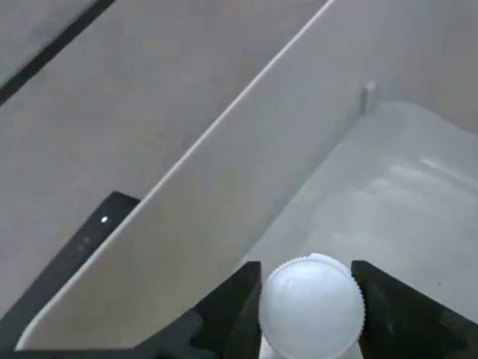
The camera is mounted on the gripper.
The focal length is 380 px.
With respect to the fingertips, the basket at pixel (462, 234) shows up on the right side of the frame.
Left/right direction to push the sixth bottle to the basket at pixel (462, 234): right.
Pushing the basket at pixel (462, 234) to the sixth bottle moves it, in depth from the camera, closer
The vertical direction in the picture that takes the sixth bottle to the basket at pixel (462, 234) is up.
